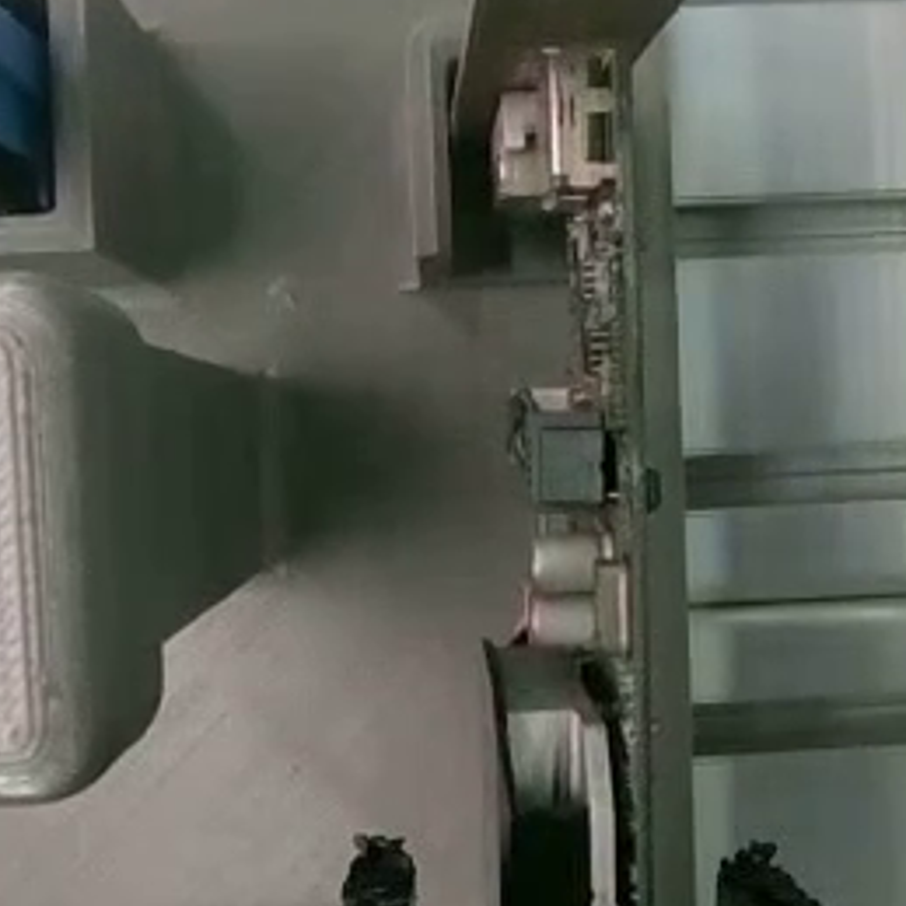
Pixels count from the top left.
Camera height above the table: 214mm.
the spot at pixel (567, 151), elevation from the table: 80mm.
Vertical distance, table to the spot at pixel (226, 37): 0mm.
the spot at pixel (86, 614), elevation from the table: 140mm.
